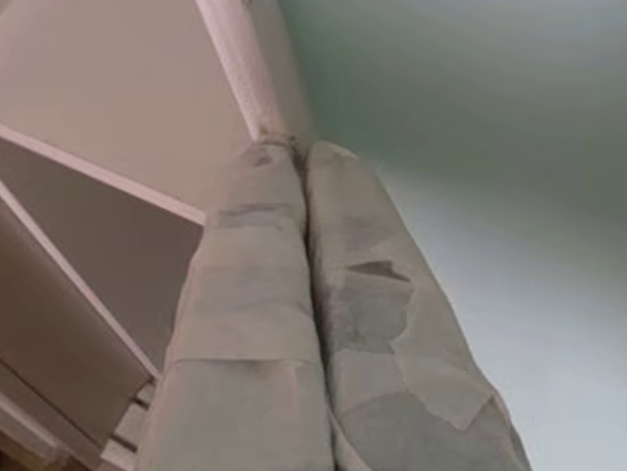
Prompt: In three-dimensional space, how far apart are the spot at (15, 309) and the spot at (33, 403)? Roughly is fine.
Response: approx. 10 centimetres

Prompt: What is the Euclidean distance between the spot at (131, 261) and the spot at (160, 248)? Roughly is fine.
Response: approx. 4 centimetres

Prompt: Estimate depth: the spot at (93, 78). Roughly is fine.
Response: approx. 49 centimetres

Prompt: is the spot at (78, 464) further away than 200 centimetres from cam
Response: no

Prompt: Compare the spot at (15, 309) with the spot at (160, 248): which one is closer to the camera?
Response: the spot at (15, 309)

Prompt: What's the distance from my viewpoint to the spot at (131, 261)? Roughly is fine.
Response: approx. 80 centimetres

